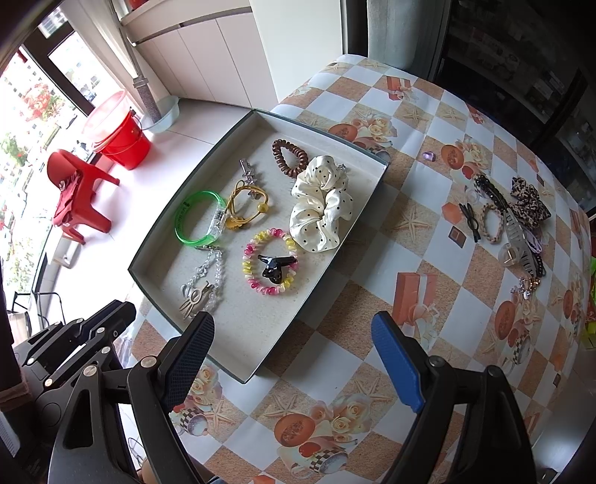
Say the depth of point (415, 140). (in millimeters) 281 mm
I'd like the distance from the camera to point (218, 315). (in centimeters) 25.1 cm
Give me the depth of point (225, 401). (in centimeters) 22.6 cm
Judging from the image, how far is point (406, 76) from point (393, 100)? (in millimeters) 122 mm
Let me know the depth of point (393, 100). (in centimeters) 30.8 cm
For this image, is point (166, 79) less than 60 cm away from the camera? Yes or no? No
